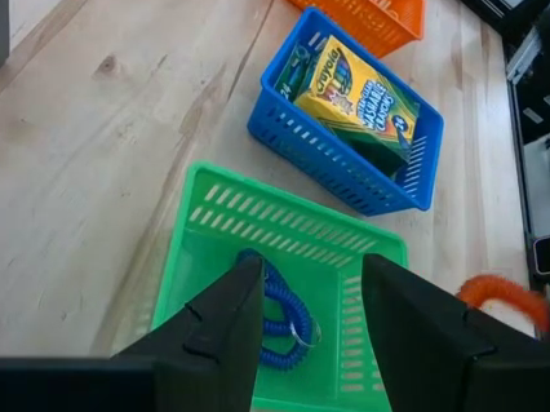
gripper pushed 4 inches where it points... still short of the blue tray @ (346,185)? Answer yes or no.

Yes

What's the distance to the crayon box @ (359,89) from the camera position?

12.5 inches

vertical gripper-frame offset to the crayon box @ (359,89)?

0.9 inches up

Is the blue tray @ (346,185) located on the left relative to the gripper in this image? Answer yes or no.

No

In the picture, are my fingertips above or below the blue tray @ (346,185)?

Below

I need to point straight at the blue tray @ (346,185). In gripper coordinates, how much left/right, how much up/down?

1.6 inches right and 1.7 inches down

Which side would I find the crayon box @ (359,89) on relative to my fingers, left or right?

Right

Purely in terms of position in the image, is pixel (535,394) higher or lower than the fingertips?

Lower

